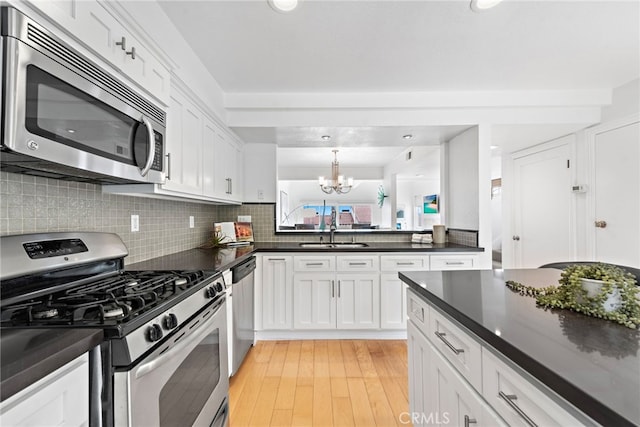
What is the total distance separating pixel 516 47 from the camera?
82.1 inches

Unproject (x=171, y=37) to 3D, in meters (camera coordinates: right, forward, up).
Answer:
(-0.91, 1.80, 1.07)

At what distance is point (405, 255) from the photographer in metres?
2.91

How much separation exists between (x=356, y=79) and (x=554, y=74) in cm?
168

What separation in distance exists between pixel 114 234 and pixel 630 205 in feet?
13.2

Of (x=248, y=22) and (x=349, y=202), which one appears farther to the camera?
(x=349, y=202)

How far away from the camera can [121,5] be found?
125 cm

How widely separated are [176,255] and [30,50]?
1758 millimetres

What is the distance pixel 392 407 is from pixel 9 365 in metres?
1.94

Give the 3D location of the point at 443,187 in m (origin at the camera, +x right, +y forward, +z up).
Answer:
(1.50, 3.58, 0.32)

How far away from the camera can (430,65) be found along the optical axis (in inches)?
91.8

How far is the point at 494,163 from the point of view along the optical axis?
5.84 m

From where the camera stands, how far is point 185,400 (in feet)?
3.97

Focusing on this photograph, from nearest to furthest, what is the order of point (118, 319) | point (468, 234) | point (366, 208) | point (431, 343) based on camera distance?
point (118, 319)
point (431, 343)
point (468, 234)
point (366, 208)

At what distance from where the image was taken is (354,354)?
8.66ft

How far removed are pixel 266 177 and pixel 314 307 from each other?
1613 mm

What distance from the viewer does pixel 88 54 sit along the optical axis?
3.51ft

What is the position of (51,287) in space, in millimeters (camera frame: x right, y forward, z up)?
(-1063, 1167, -293)

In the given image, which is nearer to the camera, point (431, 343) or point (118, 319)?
point (118, 319)

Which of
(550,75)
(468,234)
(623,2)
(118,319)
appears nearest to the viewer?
(118,319)

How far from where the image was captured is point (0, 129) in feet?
2.50

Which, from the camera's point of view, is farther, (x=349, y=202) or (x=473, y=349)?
(x=349, y=202)

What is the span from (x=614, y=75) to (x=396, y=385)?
3161mm
